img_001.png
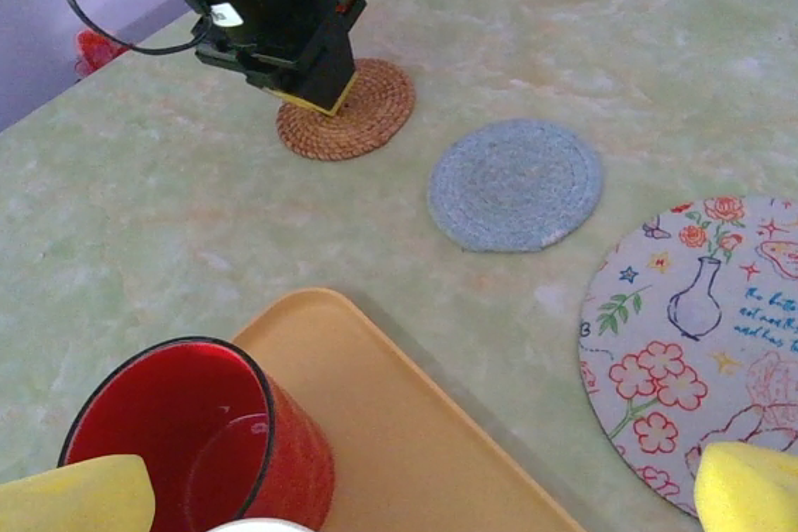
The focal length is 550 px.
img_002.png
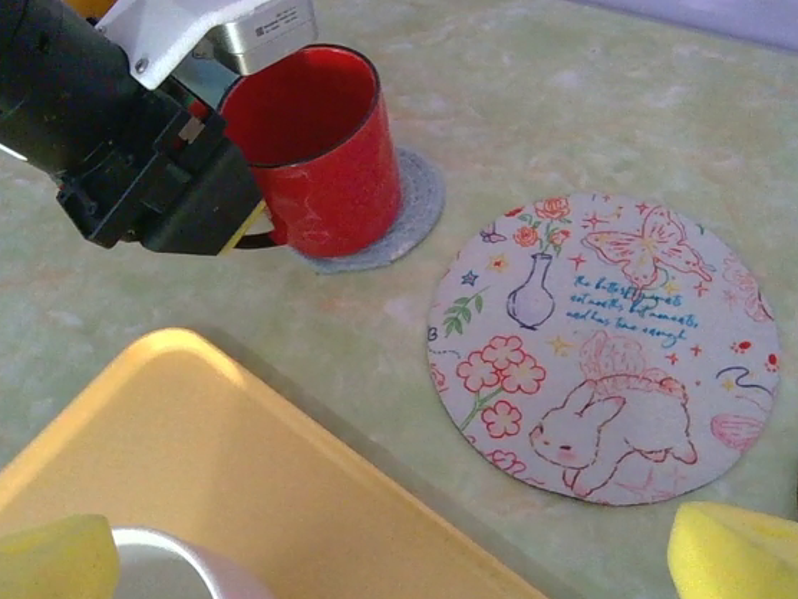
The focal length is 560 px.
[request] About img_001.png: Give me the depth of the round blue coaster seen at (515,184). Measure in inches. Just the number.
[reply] 13.5
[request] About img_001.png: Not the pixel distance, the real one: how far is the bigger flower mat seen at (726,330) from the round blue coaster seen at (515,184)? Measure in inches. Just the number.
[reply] 5.6
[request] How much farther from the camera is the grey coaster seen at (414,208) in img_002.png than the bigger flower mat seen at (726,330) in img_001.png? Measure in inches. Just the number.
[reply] 3.1
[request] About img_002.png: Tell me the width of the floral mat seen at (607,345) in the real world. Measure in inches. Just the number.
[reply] 6.8
